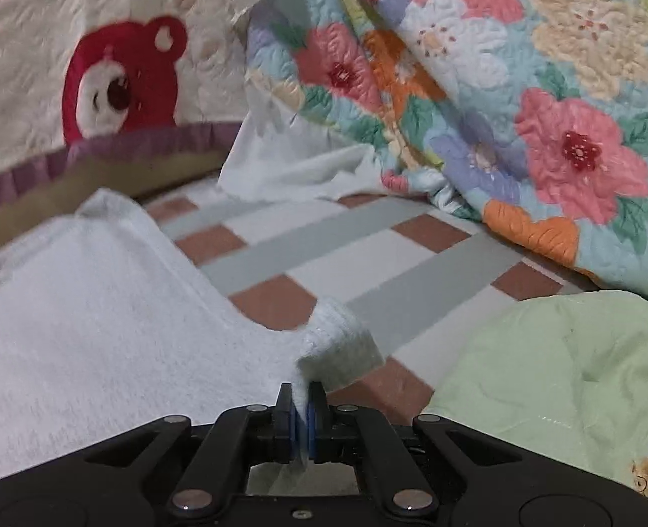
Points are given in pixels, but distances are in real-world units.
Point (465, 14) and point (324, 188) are 30 cm apart.
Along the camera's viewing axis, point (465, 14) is 35 cm out.
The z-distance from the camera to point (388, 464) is 6 cm.
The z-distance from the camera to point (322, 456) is 9 cm.
